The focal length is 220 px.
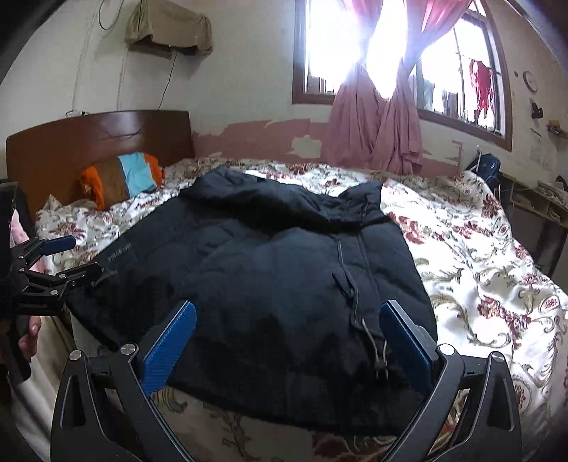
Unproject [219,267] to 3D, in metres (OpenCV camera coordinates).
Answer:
(-0.078, 0.032, 0.255)

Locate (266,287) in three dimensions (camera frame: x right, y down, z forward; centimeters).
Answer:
(-1.7, 4.3, 19.5)

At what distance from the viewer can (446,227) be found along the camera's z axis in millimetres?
454

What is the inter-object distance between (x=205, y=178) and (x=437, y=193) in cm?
116.9

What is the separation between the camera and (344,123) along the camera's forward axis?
47.82 inches

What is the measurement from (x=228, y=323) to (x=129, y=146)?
1337 mm

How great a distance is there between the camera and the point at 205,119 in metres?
1.49

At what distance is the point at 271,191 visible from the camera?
1.371 feet

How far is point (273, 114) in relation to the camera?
136.1 centimetres

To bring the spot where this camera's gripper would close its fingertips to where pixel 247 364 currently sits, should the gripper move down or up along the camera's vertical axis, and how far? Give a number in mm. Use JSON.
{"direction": "down", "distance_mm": 58}

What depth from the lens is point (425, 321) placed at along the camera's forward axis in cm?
16.5

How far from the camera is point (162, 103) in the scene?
1.18 meters

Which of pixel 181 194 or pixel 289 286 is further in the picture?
pixel 181 194

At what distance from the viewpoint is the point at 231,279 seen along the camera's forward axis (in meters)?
0.21

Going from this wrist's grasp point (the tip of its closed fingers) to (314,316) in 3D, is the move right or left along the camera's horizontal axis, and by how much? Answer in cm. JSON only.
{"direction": "right", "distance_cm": 2.3}

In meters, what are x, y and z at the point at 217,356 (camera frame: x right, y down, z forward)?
(-0.054, 0.092, 0.152)

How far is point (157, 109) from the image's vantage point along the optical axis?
3.747ft

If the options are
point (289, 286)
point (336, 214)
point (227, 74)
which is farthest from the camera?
point (227, 74)

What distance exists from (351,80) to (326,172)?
0.69 m

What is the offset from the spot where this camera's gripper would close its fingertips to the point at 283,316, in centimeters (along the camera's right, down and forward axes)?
(-0.3, 2.5, 4.0)

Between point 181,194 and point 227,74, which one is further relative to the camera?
point 227,74

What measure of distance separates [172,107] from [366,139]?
1.43 metres

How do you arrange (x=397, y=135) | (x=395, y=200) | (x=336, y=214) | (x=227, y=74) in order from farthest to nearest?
(x=227, y=74) → (x=397, y=135) → (x=395, y=200) → (x=336, y=214)

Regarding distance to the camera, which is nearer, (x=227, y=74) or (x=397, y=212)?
(x=397, y=212)

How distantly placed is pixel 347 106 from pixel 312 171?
54.5 cm

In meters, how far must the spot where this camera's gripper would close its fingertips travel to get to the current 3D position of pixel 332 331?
0.06

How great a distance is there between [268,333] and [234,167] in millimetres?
1223
